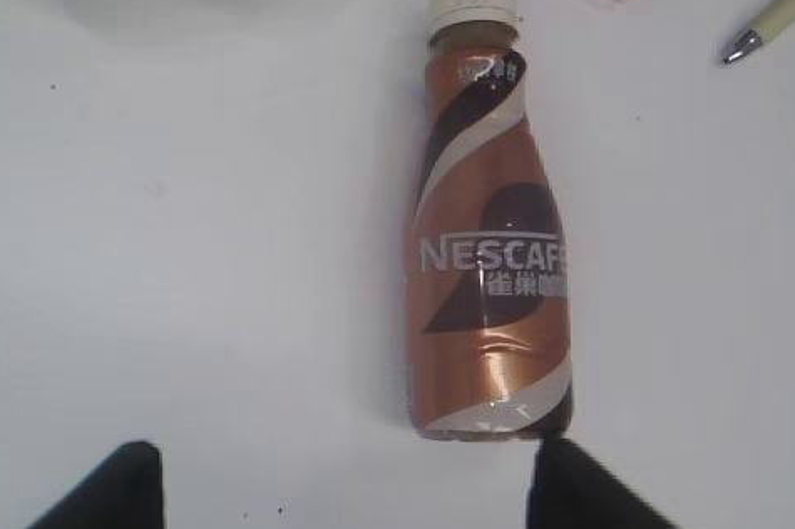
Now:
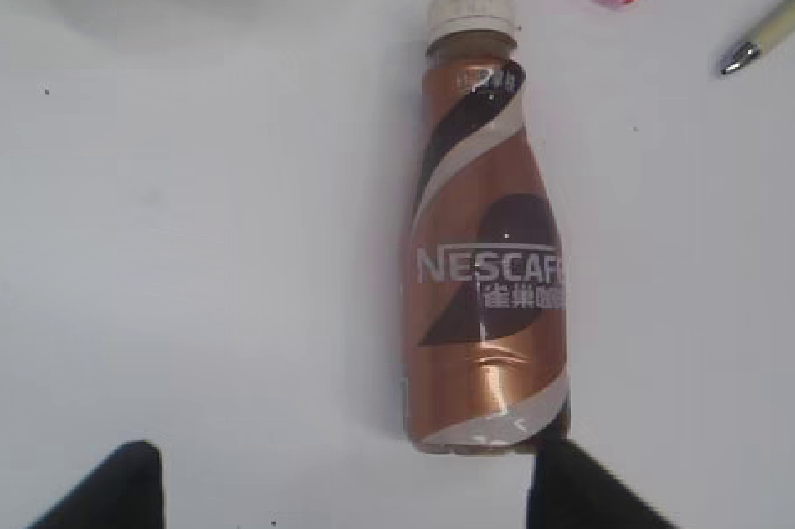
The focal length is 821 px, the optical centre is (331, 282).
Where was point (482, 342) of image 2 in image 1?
[485, 329]
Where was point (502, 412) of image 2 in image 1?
[505, 399]
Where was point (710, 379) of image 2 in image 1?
[713, 367]
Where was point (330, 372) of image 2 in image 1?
[335, 362]
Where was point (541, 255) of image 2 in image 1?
[543, 243]
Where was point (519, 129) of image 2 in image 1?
[521, 119]
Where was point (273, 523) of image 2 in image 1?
[280, 510]
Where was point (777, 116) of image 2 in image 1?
[779, 105]
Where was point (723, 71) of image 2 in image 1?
[725, 60]
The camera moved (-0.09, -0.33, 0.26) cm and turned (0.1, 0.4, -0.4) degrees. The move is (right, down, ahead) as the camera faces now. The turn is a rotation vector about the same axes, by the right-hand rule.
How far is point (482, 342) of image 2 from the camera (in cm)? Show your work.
Match in image 1: (485, 329)
Lens distortion: small
Without the rotation = (485, 329) rotated by (-0.1, -0.4, 0.4) degrees = (479, 331)
Shift in y = 331 - 342 = -11 px
Pixels from centre = 331 - 282 = 49 px
Depth = (focal length * move down - pixels from centre * move ahead) / shift = (821 * (-0.33) - 49 * 0.26) / (-11) = (-270.93 - 12.74) / (-11) = -283.67 / (-11) = 25.8 cm
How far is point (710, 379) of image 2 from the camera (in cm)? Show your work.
Match in image 1: (713, 367)
Lens distortion: small
Without the rotation = (713, 367) rotated by (-0.1, -0.4, 0.4) degrees = (706, 371)
Shift in y = 371 - 379 = -8 px, too small to triangulate
Depth by eye: about 33.9 cm
